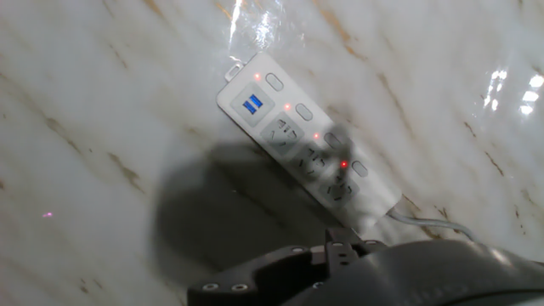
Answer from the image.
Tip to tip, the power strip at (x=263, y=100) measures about 8.8 inches.
